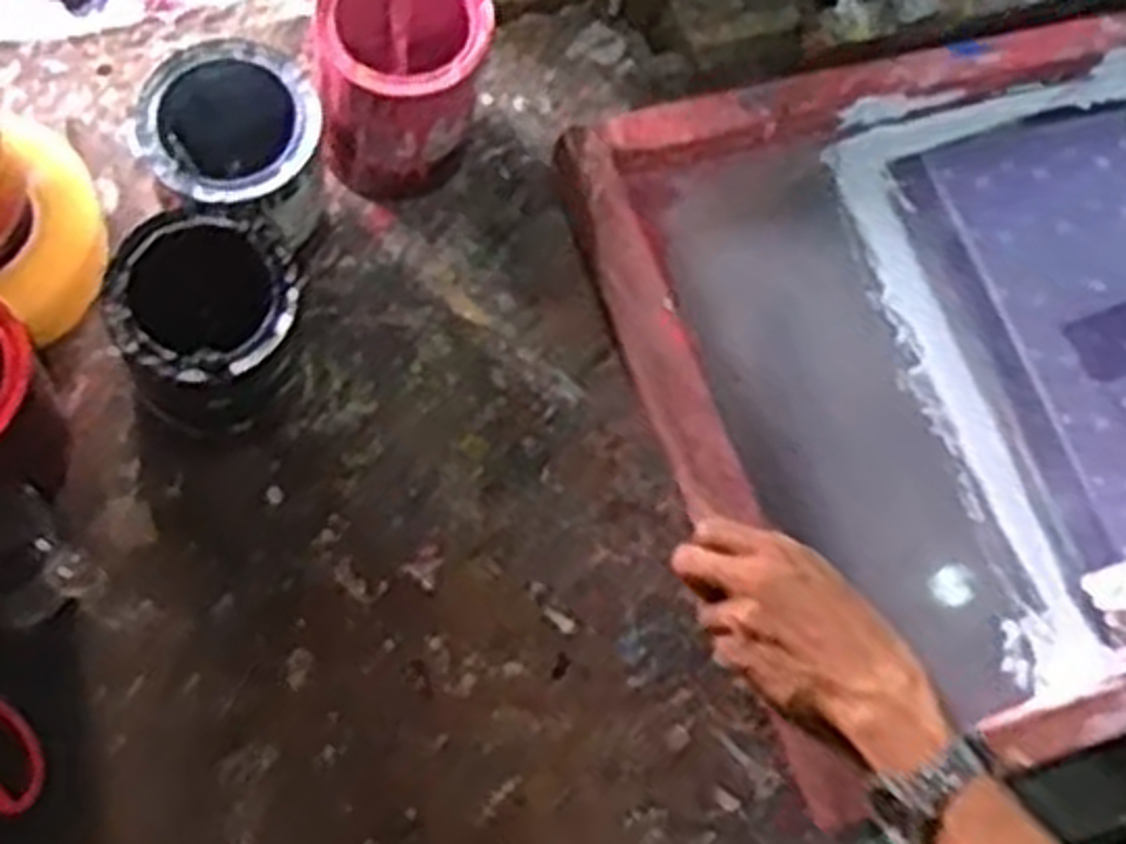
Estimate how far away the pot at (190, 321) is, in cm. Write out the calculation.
Edge pixels: (201, 211), (201, 434)
Physical span ≈ 13.8 cm
Span in pixels = 434 - 211 = 223 px
Focal length ≈ 1400 px
Distance from the camera = focal length · physical span / span in pixels = 1400 · 13.8 / 223 = 86.6 cm
